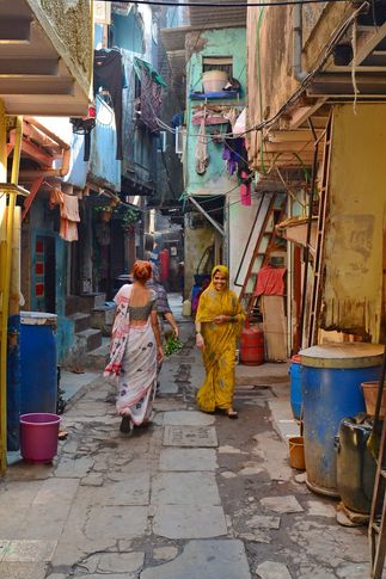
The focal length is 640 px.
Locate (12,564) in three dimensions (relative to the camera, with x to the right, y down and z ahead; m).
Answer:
(-1.17, 1.78, 4.22)

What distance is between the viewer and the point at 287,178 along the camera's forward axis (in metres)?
10.2

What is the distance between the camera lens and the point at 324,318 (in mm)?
5639

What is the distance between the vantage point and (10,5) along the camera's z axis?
10.8 ft

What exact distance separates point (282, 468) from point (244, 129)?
248 inches

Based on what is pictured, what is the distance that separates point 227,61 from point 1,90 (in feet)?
38.8

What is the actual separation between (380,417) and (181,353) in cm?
885

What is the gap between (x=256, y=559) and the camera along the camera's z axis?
436 cm

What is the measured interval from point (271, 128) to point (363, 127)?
1.84 m

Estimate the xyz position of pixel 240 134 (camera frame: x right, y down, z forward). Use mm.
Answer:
(742, -2412, 9802)

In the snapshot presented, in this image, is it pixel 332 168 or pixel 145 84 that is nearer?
pixel 332 168

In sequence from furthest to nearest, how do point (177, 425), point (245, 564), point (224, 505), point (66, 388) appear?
point (66, 388) → point (177, 425) → point (224, 505) → point (245, 564)

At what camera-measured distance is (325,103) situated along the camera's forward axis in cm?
565

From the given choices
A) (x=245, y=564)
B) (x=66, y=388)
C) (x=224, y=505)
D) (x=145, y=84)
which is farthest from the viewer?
(x=145, y=84)

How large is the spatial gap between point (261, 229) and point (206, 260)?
767 cm

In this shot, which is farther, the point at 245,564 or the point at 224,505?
the point at 224,505

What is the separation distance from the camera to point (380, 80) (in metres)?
4.87

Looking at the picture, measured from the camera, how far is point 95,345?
512 inches

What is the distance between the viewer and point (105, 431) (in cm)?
741

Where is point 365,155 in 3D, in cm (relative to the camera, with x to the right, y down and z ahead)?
(149, -116, 547)

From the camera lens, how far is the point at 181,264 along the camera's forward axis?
33501 mm

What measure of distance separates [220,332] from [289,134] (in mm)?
2579

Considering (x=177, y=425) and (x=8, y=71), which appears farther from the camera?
(x=177, y=425)
